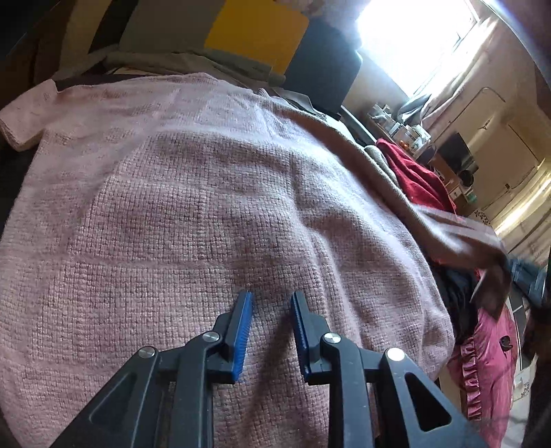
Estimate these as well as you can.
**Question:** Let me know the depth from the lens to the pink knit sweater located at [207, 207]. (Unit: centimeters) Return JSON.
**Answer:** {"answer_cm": 14.4}

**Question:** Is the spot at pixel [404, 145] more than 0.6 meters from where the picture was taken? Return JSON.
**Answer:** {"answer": true}

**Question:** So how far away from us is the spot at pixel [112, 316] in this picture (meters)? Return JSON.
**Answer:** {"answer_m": 0.085}

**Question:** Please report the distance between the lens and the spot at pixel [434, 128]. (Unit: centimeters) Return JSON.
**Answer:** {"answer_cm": 118.4}

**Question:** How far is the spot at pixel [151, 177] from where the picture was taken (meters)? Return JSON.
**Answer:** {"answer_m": 0.136}

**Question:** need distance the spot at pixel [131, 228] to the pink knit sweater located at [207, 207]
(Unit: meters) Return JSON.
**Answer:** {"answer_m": 0.055}

